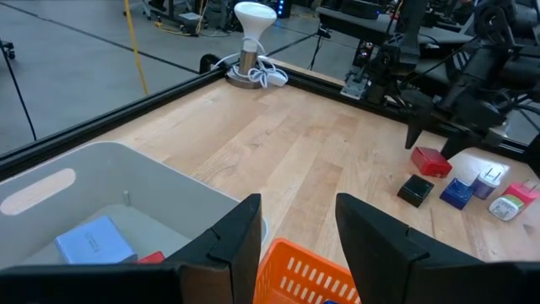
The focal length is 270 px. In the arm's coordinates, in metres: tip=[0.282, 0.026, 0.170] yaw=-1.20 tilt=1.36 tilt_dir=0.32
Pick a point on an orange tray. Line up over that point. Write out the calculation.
Orange tray: pixel (299, 278)
Spot straight below the gripper: below the picture
Error right in the picture ≈ 0.046 m
Error up in the picture ≈ 0.065 m
Picture right, in the arm's axes = (cos(yaw), sin(yaw)) = (cos(-1.20), sin(-1.20)) = (0.362, -0.932)
Picture up, in the arm's axes = (-sin(yaw), cos(yaw)) = (0.932, 0.362)
Move = error right × picture right + error up × picture up = 0.046 × (0.362, -0.932) + 0.065 × (0.932, 0.362) = (0.077, -0.019) m
Goal = tip + move = (0.282, 0.026) + (0.077, -0.019) = (0.359, 0.007) m
Length of the move = √(0.077² + (-0.019)²) = 0.079 m
Lined up before the move (within 0.02 m)? 0.079 ≥ 0.02, so no
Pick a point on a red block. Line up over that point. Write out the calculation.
Red block: pixel (434, 165)
Spot straight below the gripper: below the picture
Error right in the picture ≈ 0.303 m
Error up in the picture ≈ 0.303 m
Picture right, in the arm's axes = (cos(yaw), sin(yaw)) = (cos(-1.20), sin(-1.20)) = (0.362, -0.932)
Picture up, in the arm's axes = (-sin(yaw), cos(yaw)) = (0.932, 0.362)
Move = error right × picture right + error up × picture up = 0.303 × (0.362, -0.932) + 0.303 × (0.932, 0.362) = (0.392, -0.173) m
Goal = tip + move = (0.282, 0.026) + (0.392, -0.173) = (0.674, -0.147) m
Length of the move = √(0.392² + (-0.173)²) = 0.428 m
Lined up before the move (within 0.02 m)? 0.428 ≥ 0.02, so no
